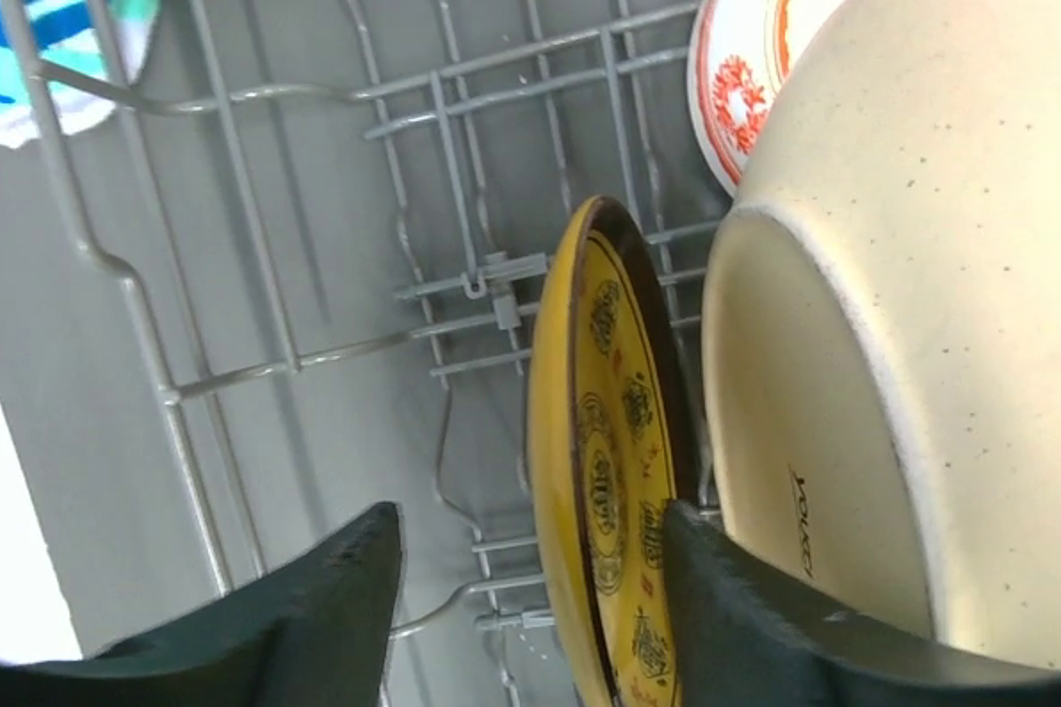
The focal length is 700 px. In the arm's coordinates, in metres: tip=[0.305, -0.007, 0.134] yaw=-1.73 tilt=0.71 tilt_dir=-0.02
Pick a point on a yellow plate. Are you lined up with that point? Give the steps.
Yellow plate: at (611, 428)
Going straight down, the gripper lands at: (527, 518)
Gap right in the image ≈ 0.016 m
Gap up in the image ≈ 0.009 m
Image right, in the arm's axes = (cos(yaw), sin(yaw)) = (cos(-1.73), sin(-1.73)) = (-0.159, -0.987)
Image up, in the arm's axes = (-sin(yaw), cos(yaw)) = (0.987, -0.159)
Move = gap right × image right + gap up × image up = 0.016 × (-0.159, -0.987) + 0.009 × (0.987, -0.159) = (0.006, -0.017) m
Target = tip + move = (0.305, -0.007) + (0.006, -0.017) = (0.311, -0.024) m
Distance to move = √(0.006² + (-0.017)²) = 0.018 m
Lined up (within 0.02 m)? 0.018 < 0.02, so yes
